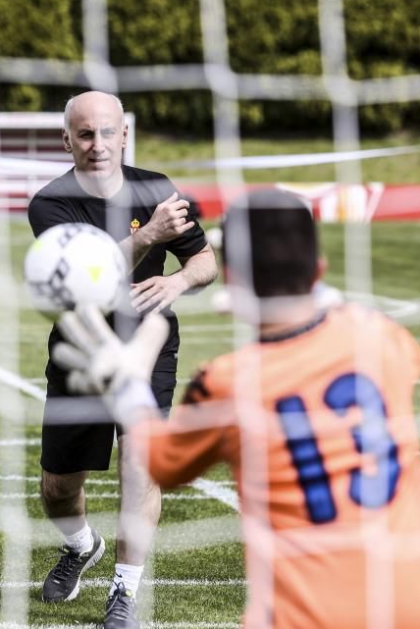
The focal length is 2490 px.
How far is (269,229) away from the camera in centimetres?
569

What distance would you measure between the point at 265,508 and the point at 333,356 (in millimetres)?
435

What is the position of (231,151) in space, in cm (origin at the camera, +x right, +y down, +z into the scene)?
(31, -237, 3626)

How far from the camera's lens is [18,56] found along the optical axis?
89.8 feet

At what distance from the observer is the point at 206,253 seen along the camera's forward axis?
9719 millimetres

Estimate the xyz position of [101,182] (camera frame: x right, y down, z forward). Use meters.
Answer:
(-0.40, -0.49, 9.27)

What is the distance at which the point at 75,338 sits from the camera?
558cm

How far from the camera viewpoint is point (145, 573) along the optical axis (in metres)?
10.3

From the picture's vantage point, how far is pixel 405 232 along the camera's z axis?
43006mm

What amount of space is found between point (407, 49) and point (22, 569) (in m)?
24.9

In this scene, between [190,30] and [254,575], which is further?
[190,30]

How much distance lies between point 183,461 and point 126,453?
3.39 m

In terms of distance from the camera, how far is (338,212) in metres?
43.1

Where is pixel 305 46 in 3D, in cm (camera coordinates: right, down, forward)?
(135, -378, 3507)

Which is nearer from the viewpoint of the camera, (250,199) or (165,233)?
(250,199)

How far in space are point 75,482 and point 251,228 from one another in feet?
13.6

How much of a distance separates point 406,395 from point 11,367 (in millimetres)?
14702

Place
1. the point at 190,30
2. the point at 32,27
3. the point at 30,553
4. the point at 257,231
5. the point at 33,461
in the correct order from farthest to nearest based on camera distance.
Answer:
the point at 190,30 → the point at 32,27 → the point at 33,461 → the point at 30,553 → the point at 257,231

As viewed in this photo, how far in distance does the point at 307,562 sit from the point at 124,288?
1.57 metres

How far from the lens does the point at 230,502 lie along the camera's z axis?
41.3ft

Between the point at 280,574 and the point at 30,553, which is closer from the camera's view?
the point at 280,574

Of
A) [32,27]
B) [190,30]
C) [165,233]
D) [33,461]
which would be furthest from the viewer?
[190,30]

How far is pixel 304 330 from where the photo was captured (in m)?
5.80
